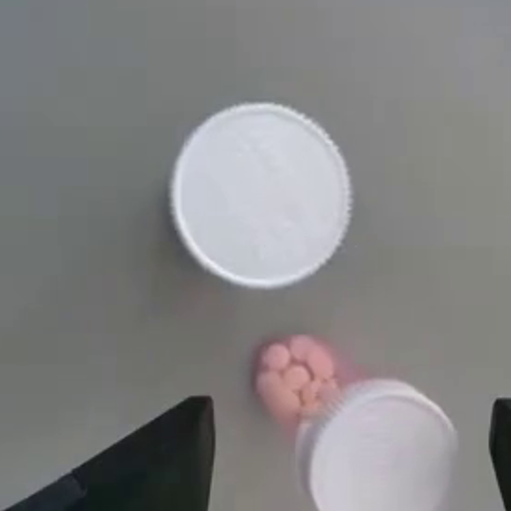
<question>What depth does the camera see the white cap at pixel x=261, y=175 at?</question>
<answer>roughly 83 mm</answer>
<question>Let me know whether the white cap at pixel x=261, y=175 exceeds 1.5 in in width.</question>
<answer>nope</answer>
